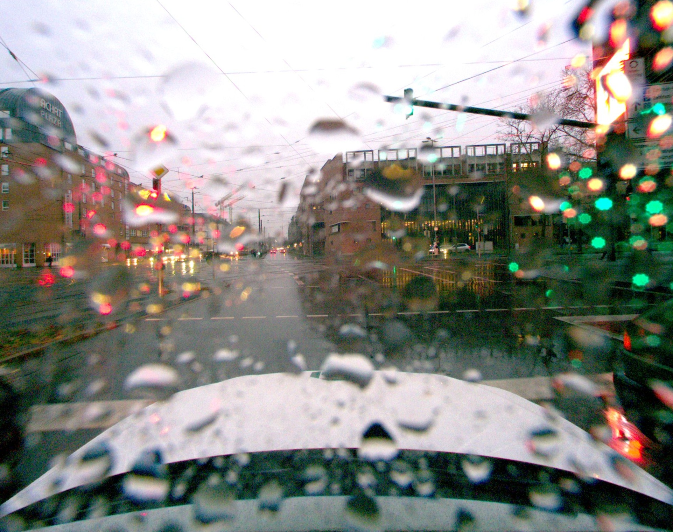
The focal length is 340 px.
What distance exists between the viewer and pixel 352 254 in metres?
66.5

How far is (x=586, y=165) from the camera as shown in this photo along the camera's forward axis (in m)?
12.5

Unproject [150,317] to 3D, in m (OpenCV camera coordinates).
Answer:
(-4.11, 1.12, 7.59)

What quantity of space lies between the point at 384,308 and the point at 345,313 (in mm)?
951

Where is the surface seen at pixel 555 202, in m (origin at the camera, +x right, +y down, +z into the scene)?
(8.53, -2.45, 13.15)

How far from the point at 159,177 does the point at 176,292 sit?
489 centimetres

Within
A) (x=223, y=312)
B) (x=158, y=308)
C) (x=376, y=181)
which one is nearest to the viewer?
(x=223, y=312)

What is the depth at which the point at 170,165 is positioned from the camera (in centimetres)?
1000

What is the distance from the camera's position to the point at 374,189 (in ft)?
214

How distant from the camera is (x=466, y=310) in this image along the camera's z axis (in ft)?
25.5

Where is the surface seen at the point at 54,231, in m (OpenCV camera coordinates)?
(-46.42, -5.59, 55.25)

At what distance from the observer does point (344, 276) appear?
6803 cm

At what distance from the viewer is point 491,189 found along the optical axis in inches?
1751

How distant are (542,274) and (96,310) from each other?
18502 mm

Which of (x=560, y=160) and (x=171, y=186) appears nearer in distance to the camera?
(x=171, y=186)

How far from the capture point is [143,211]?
9.98m

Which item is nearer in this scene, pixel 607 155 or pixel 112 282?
pixel 607 155

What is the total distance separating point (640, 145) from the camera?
11.4 m

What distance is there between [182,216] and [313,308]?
17.3 feet

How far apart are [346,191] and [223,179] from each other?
186ft

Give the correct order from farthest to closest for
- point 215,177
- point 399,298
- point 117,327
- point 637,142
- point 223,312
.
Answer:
point 637,142 > point 215,177 > point 399,298 > point 223,312 > point 117,327

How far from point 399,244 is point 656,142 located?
175ft

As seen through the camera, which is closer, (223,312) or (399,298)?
(223,312)
